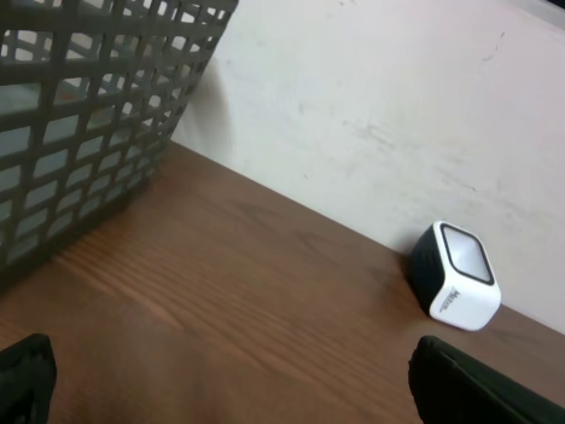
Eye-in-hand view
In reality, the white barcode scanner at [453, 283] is 103 millimetres wide.
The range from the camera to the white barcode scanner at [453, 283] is 481 millimetres.
